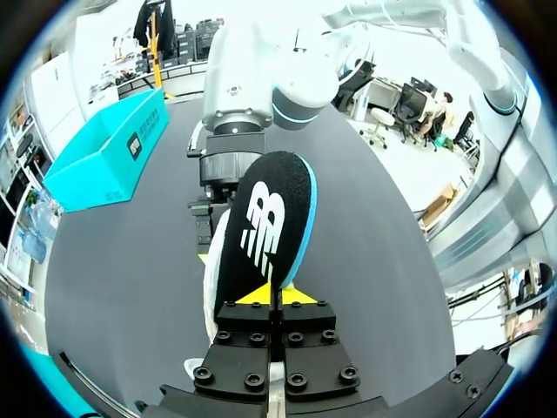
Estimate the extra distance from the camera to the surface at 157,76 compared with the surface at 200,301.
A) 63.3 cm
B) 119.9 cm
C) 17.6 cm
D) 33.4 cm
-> B
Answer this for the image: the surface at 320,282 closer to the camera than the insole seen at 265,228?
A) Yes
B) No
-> B
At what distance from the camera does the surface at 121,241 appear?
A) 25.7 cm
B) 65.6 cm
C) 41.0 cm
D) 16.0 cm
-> A
